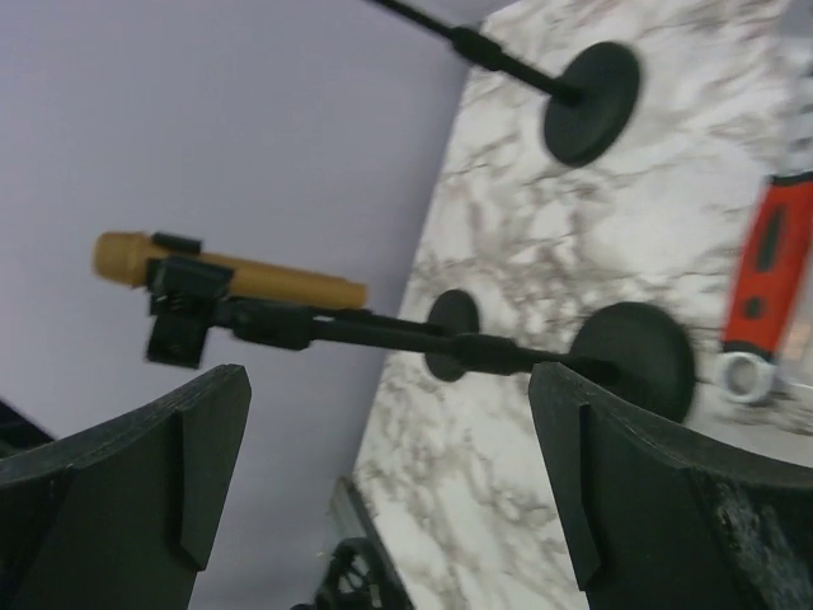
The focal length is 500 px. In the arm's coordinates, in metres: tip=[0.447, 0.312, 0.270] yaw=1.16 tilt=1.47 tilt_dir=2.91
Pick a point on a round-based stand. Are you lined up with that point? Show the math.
Round-based stand: pixel (579, 130)
Where the gripper would land if it went straight down: right of the picture
Offset right in the picture ≈ -0.075 m
Offset up in the picture ≈ 0.293 m
Picture right, in the arm's axes = (cos(yaw), sin(yaw)) = (cos(1.16), sin(1.16)) = (0.399, 0.917)
Picture up, in the arm's axes = (-sin(yaw), cos(yaw)) = (-0.917, 0.399)
Move = offset right × picture right + offset up × picture up = -0.075 × (0.399, 0.917) + 0.293 × (-0.917, 0.399) = (-0.299, 0.048) m
Target = tip + move = (0.447, 0.312) + (-0.299, 0.048) = (0.148, 0.360) m
Length of the move = √((-0.299)² + 0.048²) = 0.303 m
Lined up (within 0.02 m)? 0.303 ≥ 0.02, so no
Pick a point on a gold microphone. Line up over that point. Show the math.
Gold microphone: pixel (122, 254)
Where the gripper would land if it went straight down: right of the picture
Offset right in the picture ≈ -0.268 m
Offset up in the picture ≈ 0.173 m
Picture right, in the arm's axes = (cos(yaw), sin(yaw)) = (cos(1.16), sin(1.16)) = (0.399, 0.917)
Picture up, in the arm's axes = (-sin(yaw), cos(yaw)) = (-0.917, 0.399)
Move = offset right × picture right + offset up × picture up = -0.268 × (0.399, 0.917) + 0.173 × (-0.917, 0.399) = (-0.266, -0.177) m
Target = tip + move = (0.447, 0.312) + (-0.266, -0.177) = (0.181, 0.135) m
Length of the move = √((-0.266)² + (-0.177)²) = 0.320 m
Already lined up (within 0.02 m)? 0.320 ≥ 0.02, so no
